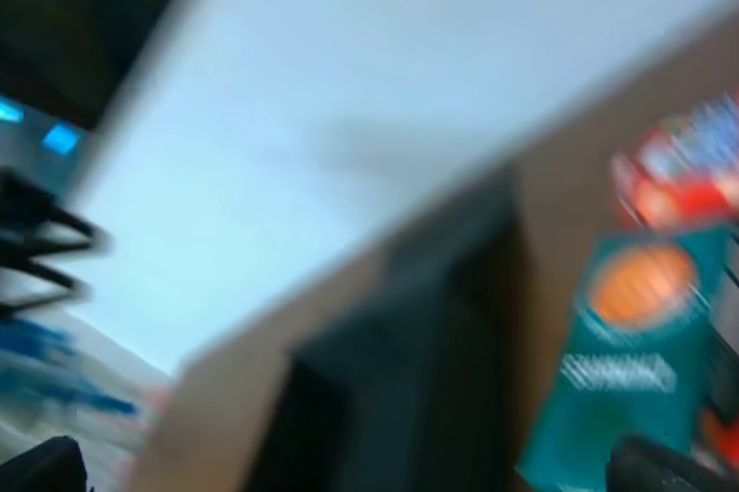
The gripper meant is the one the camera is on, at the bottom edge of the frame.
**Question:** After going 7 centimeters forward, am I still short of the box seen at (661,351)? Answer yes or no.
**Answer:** yes

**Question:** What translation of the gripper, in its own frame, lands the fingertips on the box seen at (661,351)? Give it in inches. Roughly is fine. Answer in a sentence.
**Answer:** Using the gripper's own axes, the move from the fingertips to the box seen at (661,351) is 6 inches right, 3 inches down and 6 inches forward.

